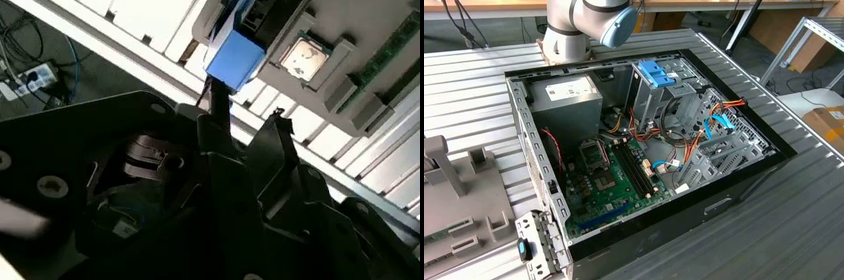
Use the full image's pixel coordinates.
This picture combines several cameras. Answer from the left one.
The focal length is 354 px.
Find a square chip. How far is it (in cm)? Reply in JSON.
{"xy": [305, 61], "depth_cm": 31.8}
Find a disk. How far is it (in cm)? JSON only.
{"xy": [235, 63], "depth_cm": 18.0}
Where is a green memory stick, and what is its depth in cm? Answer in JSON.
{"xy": [403, 35], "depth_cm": 29.6}
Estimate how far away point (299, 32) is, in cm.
30.7
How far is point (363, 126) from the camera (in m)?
0.34
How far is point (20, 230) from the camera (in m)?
0.07
